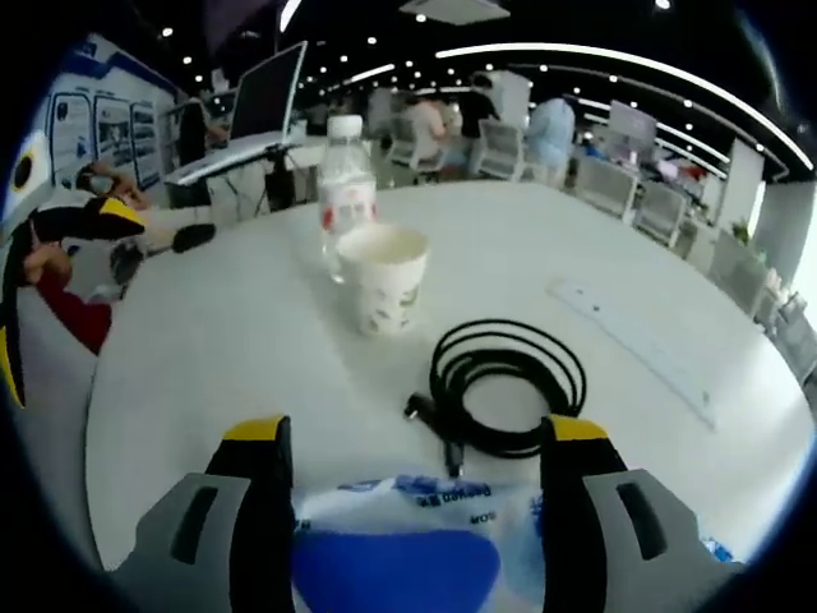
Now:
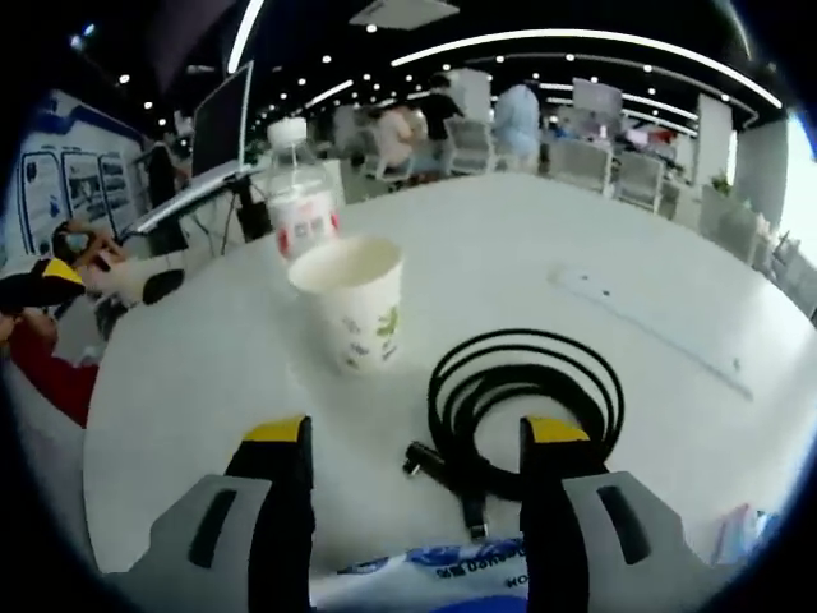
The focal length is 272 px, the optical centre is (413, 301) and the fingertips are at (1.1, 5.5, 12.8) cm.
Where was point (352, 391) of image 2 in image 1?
[371, 348]
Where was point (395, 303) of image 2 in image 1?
[417, 282]
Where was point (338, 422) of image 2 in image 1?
[355, 372]
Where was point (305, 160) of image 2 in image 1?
[356, 152]
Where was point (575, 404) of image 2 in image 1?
[547, 390]
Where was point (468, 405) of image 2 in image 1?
[461, 373]
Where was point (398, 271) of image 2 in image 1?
[425, 258]
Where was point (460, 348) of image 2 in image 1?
[462, 326]
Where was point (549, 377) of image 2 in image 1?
[530, 364]
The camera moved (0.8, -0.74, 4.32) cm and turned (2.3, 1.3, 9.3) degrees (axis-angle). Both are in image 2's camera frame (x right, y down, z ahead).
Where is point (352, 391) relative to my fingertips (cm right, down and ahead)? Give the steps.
In image 1: (371, 348)
Lens distortion: too large to triangulate
Depth ≈ 17.4 cm
Right of the camera ≈ -4.1 cm
Down from the camera ≈ 6.1 cm
From the fingertips = (right, down, depth) - fingertips = (-4.1, 6.1, 17.4) - (1.1, 5.5, 12.8) = (-5.2, 0.6, 4.6) cm
If I closed now, would that point be between the fingertips? no
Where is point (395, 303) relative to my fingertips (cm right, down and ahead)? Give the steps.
In image 1: (417, 282)
Lens distortion: small
Without the rotation = (417, 282) rotated by (-2.3, -1.3, -9.3) degrees = (409, 293)
Disparity in x = 409 - 395 = 14 px
Pixels from centre = 409 - 413 = -4 px
Depth = (focal length * move right - pixels from centre * move ahead) / disparity = (272 * 0.8 - (-4) * 4.32) / 14 = (217.6 - (-17.28)) / 14 = 234.88 / 14 = 16.8 cm
Right of the camera = (x - centre x) * depth / focal length = (395 - 413) * 16.8 / 272 = -1.1 cm
Down from the camera = (y - centre y) * depth / focal length = (303 - 301) * 16.8 / 272 = 0.1 cm
From the fingertips = (right, down, depth) - fingertips = (-1.1, 0.1, 16.8) - (1.1, 5.5, 12.8) = (-2.2, -5.4, 4.0) cm
If I closed now, would that point be between the fingertips? no
